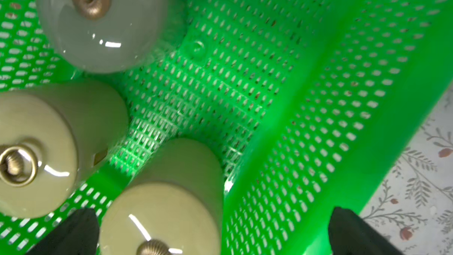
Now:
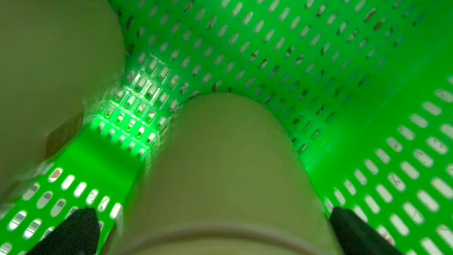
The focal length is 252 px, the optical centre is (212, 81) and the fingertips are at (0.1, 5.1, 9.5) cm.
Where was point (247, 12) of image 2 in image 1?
[190, 94]
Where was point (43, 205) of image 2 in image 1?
[78, 201]
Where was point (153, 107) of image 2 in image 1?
[144, 149]
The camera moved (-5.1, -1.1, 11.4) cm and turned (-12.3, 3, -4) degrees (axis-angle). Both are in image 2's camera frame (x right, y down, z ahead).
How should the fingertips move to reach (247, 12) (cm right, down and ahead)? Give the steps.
In image 1: (190, 94)
Lens distortion: small
With the camera's turn undone = (190, 94) rotated by (12.3, -3, 4) degrees = (177, 37)
Shift in x = 177 - 247 = -70 px
Pixels from centre = 177 - 212 = -35 px
Depth = (focal length × move right - pixels from centre × move ahead) / shift = (252 × (-5.1) - (-35) × 11.4) / (-70) = (-1285.2 - (-399)) / (-70) = -886.2 / (-70) = 12.7 cm
Right of the camera ≈ 1.8 cm
Down from the camera ≈ -3.2 cm
Offset = (right, down, depth) - fingertips = (1.8, -3.2, 12.7) - (0.1, 5.1, 9.5) = (1.7, -8.3, 3.2) cm
Is that point where the fingertips would close? no
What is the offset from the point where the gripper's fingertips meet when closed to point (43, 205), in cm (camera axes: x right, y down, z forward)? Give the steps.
In image 1: (78, 201)
Lens distortion: small, but non-square pixels can throw off triangulation
Depth by eye ≈ 12.6 cm
Right of the camera ≈ -8.5 cm
Down from the camera ≈ 5.8 cm
Offset = (right, down, depth) - fingertips = (-8.5, 5.8, 12.6) - (0.1, 5.1, 9.5) = (-8.6, 0.7, 3.1) cm
Is that point where the fingertips would close? no
